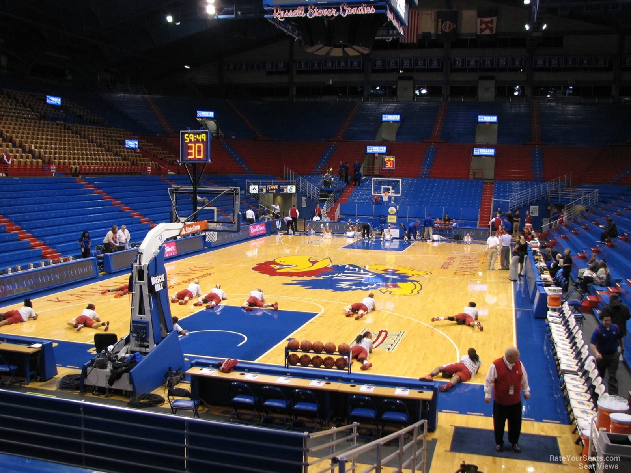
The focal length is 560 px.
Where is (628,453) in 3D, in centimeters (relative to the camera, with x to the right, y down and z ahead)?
(352, 244, 634)

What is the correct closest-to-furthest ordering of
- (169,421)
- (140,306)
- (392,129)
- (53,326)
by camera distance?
1. (169,421)
2. (140,306)
3. (53,326)
4. (392,129)

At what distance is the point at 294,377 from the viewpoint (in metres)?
10.1

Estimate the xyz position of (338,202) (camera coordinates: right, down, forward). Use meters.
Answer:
(1.71, -2.56, 41.91)

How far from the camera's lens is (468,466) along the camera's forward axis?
7.64m

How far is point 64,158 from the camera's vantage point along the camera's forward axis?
31.6 m

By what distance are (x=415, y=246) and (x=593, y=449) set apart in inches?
953

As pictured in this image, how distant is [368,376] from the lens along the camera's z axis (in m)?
10.2

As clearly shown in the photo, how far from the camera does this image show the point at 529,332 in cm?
1538

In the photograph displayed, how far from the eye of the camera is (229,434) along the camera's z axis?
280 inches

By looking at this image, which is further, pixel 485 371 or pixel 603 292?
pixel 603 292

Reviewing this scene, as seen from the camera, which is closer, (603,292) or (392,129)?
(603,292)

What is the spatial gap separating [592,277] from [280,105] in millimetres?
41066

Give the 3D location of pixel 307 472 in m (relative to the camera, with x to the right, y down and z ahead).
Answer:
(-0.10, 2.95, 7.07)

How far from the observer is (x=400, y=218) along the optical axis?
3866 centimetres

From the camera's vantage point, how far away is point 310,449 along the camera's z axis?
6414 millimetres

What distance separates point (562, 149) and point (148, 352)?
4109cm

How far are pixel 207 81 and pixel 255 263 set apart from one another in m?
35.6

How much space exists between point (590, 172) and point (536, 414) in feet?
116

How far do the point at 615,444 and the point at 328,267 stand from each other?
18.3 m

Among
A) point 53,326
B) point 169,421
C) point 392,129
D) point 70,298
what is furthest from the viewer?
point 392,129

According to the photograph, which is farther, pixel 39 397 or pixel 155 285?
pixel 155 285

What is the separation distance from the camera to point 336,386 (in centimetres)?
955
